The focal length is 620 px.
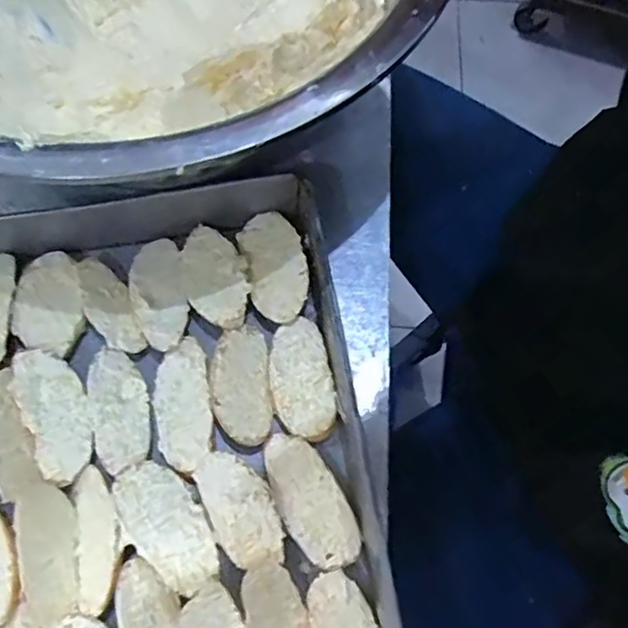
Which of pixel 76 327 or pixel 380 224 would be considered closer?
pixel 76 327

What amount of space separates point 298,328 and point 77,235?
0.176 meters

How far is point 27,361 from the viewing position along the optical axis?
423 millimetres

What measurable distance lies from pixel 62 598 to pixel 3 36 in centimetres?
45.2

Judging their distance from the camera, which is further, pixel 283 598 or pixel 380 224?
pixel 380 224

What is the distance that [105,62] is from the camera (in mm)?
504

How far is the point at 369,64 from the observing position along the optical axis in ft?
1.205

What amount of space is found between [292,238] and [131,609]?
269 mm

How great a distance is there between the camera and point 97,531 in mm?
399

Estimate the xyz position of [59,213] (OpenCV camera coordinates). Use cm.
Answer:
(-17.5, -6.9, 42.7)

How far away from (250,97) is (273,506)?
0.275 m

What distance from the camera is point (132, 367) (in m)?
0.435

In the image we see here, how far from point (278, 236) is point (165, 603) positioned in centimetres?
26.0

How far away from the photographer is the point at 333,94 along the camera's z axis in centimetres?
35.9

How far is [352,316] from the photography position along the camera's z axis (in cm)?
47.8

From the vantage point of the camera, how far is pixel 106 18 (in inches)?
21.45

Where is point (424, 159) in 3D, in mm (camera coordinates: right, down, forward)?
(100, -139, 560)

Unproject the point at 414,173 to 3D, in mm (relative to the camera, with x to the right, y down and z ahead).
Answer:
(91, -126, 558)

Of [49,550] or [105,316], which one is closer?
[49,550]

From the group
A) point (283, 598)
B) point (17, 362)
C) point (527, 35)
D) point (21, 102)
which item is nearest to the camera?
point (283, 598)

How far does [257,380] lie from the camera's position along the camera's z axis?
1.420 feet

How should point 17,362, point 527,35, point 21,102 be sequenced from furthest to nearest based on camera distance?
point 527,35 → point 21,102 → point 17,362

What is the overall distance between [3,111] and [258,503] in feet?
1.161
